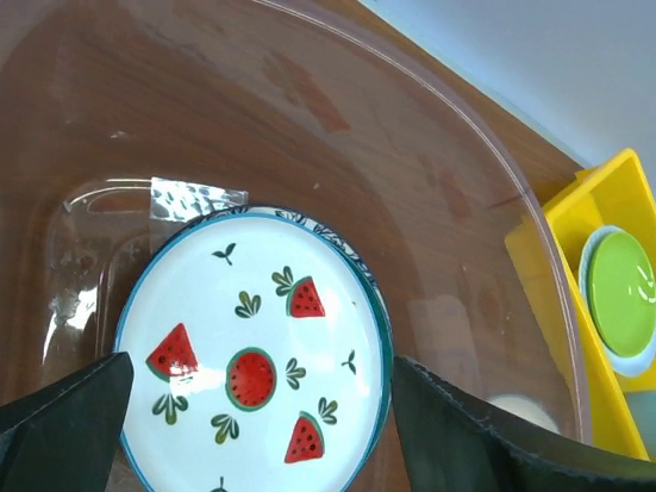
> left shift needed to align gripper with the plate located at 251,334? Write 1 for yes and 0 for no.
1
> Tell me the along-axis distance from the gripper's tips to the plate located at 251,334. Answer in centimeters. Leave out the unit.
10.4
